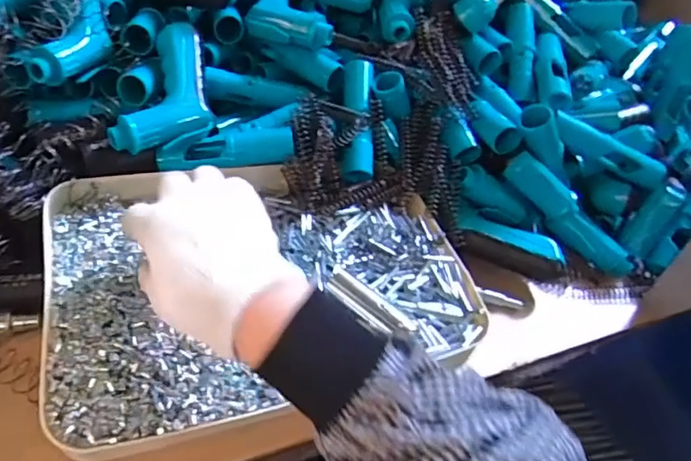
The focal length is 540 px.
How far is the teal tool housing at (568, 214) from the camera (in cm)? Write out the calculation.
Endpoints: (512, 158), (621, 276)
Actual size ~ 15.9 cm
Size in the image = sqrt((621 - 512)**2 + (276 - 158)**2) = 161 px
Depth = focal length * actual size / size in the image = 540 * 15.9 / 161 = 53.3 cm
